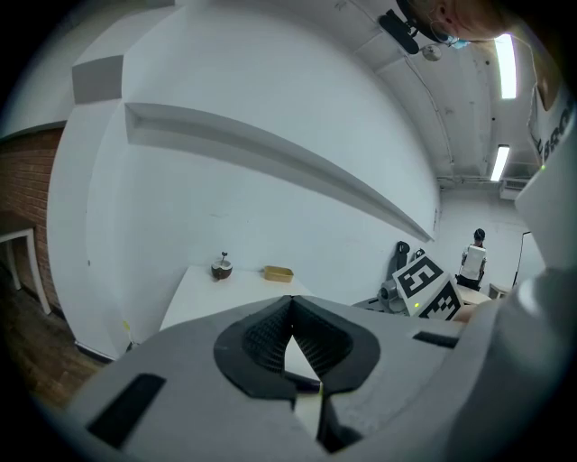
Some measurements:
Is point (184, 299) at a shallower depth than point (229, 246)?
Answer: yep
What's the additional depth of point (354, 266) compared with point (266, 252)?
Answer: 404 millimeters
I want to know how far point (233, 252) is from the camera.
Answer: 731 millimeters
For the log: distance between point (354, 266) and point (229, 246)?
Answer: 1118 millimeters
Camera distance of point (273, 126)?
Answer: 570 millimeters
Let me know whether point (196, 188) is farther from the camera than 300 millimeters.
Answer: yep
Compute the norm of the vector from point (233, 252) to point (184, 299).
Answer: 378 millimeters
